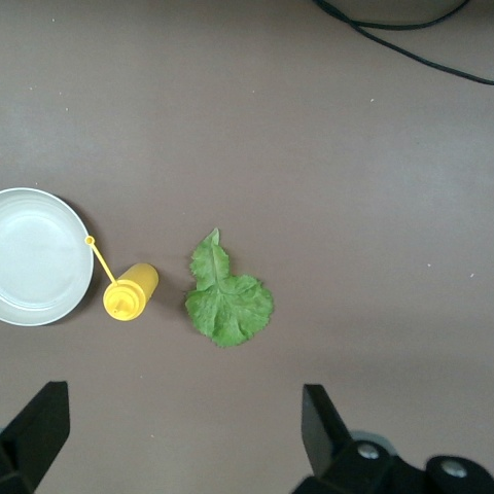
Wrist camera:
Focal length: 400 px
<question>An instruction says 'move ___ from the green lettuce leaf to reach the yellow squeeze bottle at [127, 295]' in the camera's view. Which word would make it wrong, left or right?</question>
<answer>right</answer>
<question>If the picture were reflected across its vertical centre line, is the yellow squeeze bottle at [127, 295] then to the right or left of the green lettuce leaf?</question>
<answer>right</answer>
